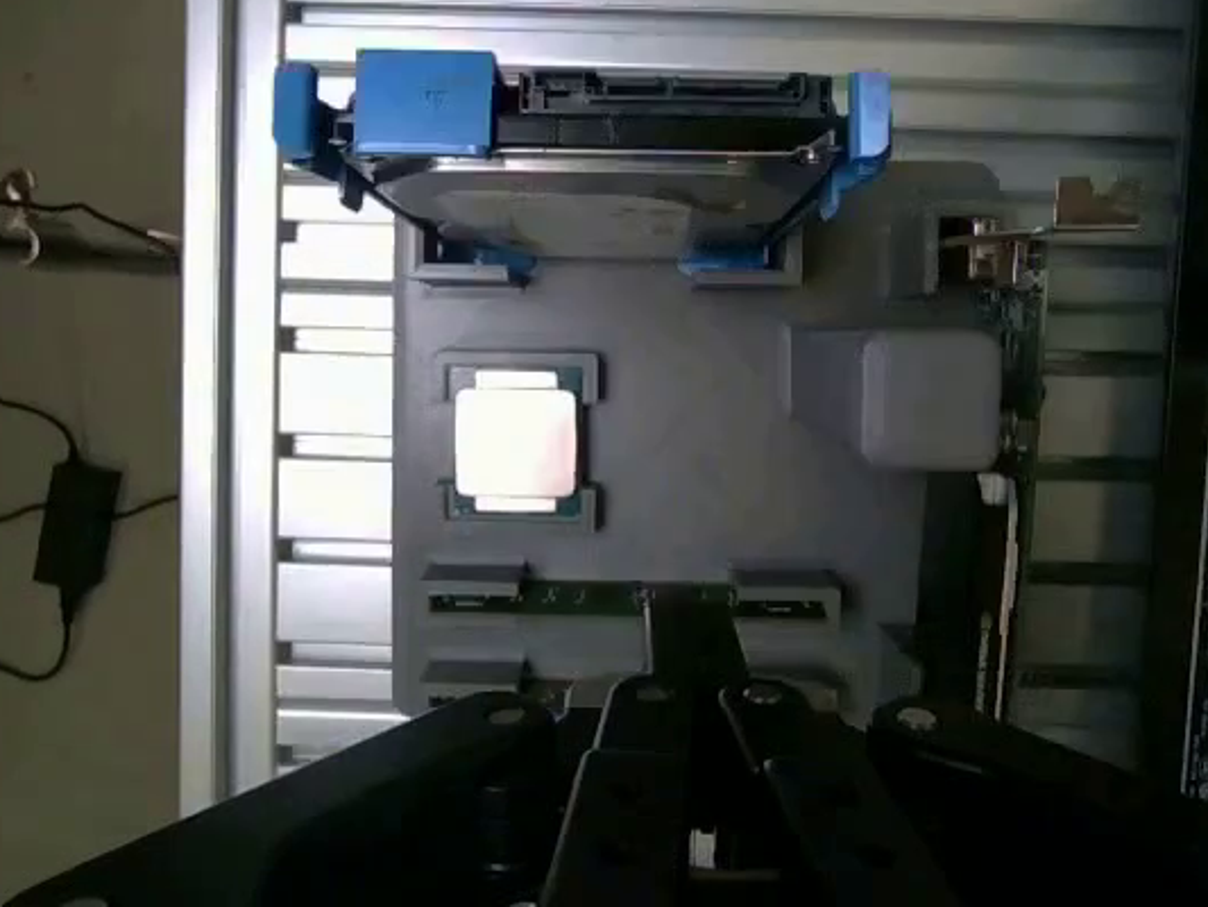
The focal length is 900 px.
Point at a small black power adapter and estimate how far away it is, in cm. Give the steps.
Location: (78, 531)
Edge pixels: (61, 614), (89, 462)
Apparent span = sqrt((89 - 61)**2 + (614 - 462)**2) = 155 px
Physical span ~ 21.4 cm
Distance from the camera = focal length * physical span / apparent span = 900 * 21.4 / 155 = 124.3 cm
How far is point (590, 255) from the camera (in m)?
0.31
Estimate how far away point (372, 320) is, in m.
0.33
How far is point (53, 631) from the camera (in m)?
1.20
